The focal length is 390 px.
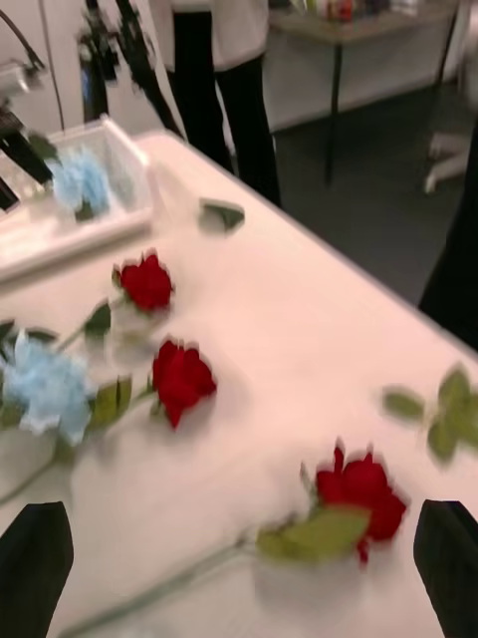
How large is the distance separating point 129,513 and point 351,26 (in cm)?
226.2

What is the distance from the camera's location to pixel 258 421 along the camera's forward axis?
0.437 m

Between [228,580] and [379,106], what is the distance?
331.0 cm

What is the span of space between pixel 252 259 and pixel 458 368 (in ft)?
1.088

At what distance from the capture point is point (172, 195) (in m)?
0.797

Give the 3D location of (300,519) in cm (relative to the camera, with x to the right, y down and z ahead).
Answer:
(6.2, 18.7, 36.5)

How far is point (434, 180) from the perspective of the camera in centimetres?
204.4

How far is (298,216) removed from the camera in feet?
6.577

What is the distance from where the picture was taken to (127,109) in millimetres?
2132

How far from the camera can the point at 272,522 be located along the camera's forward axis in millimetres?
365

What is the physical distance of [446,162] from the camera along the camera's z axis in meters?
2.091

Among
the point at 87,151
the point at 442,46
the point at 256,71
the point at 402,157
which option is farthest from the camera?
the point at 442,46

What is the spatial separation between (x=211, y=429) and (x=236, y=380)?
0.229ft

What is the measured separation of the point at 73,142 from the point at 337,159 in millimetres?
1969

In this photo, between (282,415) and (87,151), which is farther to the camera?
(87,151)

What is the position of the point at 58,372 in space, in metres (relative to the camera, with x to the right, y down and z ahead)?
(-0.186, 0.055, 0.414)

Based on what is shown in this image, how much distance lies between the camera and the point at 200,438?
0.431 metres

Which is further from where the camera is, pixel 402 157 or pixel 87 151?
pixel 402 157

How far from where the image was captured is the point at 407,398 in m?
0.423

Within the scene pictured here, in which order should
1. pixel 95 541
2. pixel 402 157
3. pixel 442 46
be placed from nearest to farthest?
pixel 95 541
pixel 402 157
pixel 442 46

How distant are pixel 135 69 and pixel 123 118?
1.381 metres

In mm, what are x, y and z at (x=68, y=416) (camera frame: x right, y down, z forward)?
(-169, 98, 399)

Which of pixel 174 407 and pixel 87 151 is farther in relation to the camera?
pixel 87 151
